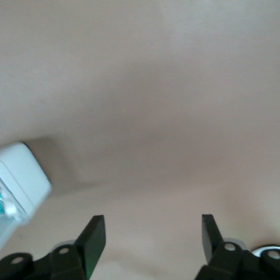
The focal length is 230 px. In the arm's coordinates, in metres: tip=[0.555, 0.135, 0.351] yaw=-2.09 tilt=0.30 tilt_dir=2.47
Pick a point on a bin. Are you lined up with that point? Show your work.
Bin: at (16, 174)
Going straight down, the gripper lands at: (168, 103)
Offset right in the image ~ -0.321 m
Offset up in the image ~ -0.130 m
Image right, in the arm's axes = (cos(yaw), sin(yaw)) = (cos(-2.09), sin(-2.09)) = (-0.496, -0.868)
Image up, in the arm's axes = (-sin(yaw), cos(yaw)) = (0.868, -0.496)
Move = offset right * image right + offset up * image up = -0.321 * (-0.496, -0.868) + (-0.130) * (0.868, -0.496) = (0.046, 0.343) m
New position = tip + move = (0.555, 0.135) + (0.046, 0.343) = (0.601, 0.478) m
Distance to move = sqrt(0.046**2 + 0.343**2) = 0.346 m
Lined up (within 0.02 m)? 0.346 >= 0.02, so no
